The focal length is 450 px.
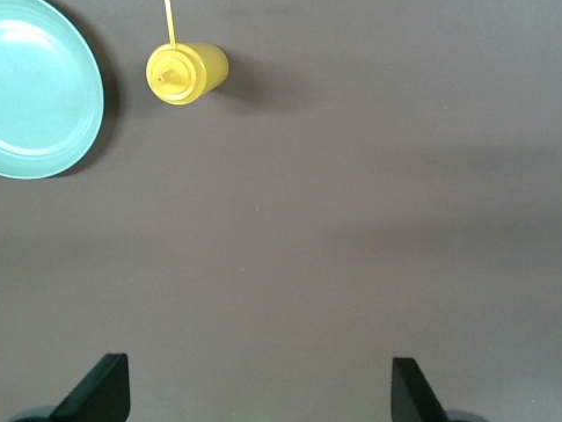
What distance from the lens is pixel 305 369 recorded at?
0.617m

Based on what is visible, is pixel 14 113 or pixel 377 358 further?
pixel 377 358

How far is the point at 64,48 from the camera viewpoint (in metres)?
0.475

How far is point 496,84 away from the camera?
479 mm

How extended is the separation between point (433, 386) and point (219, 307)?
318mm

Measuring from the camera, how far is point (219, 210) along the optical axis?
1.773ft

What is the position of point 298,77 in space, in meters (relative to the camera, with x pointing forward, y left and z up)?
(0.483, -0.019, 0.145)

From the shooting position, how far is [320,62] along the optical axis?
1.565ft

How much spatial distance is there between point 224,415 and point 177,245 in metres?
0.271

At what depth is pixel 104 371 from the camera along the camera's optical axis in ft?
0.447

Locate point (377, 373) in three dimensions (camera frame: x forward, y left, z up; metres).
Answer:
(0.615, -0.132, -0.224)

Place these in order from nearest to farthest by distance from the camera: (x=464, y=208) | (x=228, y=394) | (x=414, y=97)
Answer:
(x=414, y=97) < (x=464, y=208) < (x=228, y=394)

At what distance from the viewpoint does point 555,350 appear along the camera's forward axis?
59.4 centimetres

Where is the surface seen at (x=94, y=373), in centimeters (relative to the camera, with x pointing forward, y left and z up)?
(13.5, 5.6, -4.9)

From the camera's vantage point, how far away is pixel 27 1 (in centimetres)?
45.1

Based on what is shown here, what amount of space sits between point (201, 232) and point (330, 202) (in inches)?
6.37

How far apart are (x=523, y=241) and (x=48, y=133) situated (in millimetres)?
575

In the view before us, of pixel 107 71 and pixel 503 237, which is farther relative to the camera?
pixel 503 237

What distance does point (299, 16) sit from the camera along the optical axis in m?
0.462

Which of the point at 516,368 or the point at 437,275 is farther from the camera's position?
the point at 516,368

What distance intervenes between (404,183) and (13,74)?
17.81 inches

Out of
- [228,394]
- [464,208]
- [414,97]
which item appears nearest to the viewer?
[414,97]

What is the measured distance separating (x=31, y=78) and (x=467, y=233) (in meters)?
0.530
